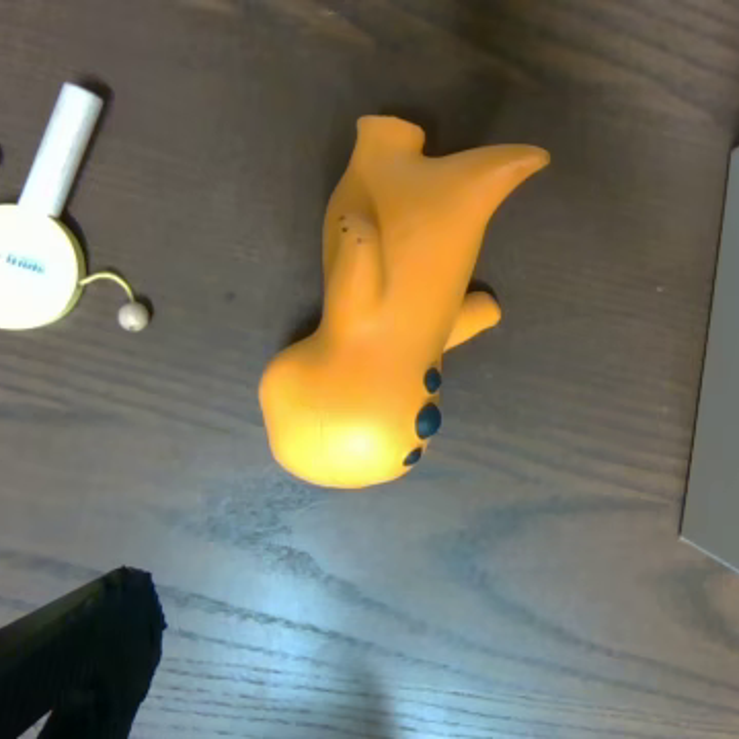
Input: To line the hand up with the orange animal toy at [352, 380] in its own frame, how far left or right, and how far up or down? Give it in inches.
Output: Left: 1.5 inches, then down: 1.3 inches
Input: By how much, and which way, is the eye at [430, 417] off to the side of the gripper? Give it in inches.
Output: Left: 0.5 inches
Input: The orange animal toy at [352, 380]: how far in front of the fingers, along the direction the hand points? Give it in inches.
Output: 5.4 inches
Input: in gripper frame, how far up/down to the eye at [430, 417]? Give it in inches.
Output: Down: 2.0 inches
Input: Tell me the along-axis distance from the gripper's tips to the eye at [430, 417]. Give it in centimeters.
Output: 13.9 centimeters
